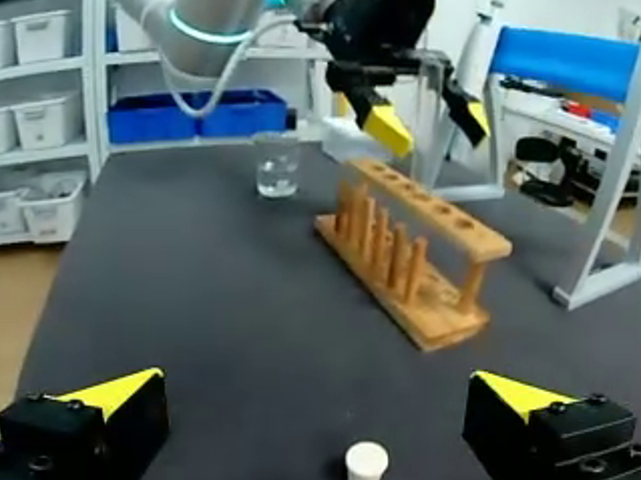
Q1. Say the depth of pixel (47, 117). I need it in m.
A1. about 1.62 meters

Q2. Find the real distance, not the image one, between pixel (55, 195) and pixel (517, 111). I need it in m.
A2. about 2.57 meters

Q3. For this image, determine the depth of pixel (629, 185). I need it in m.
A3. about 2.89 meters

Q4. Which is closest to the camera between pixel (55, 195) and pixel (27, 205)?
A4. pixel (27, 205)

